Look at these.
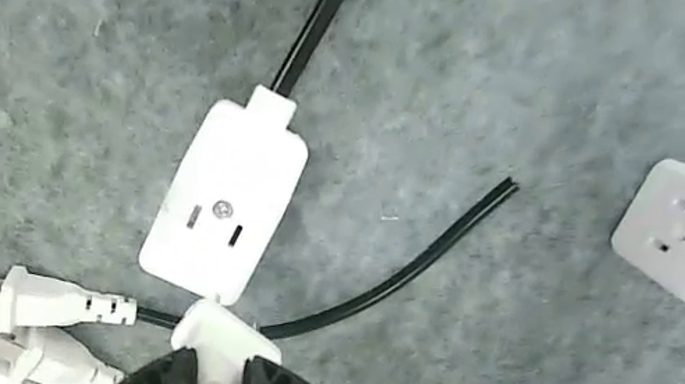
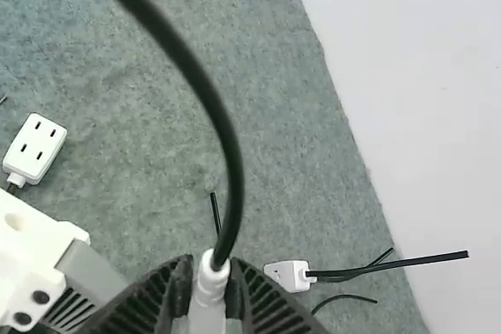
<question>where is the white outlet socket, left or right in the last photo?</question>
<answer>Left.</answer>
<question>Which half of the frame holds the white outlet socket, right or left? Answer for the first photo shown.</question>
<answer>Right.</answer>
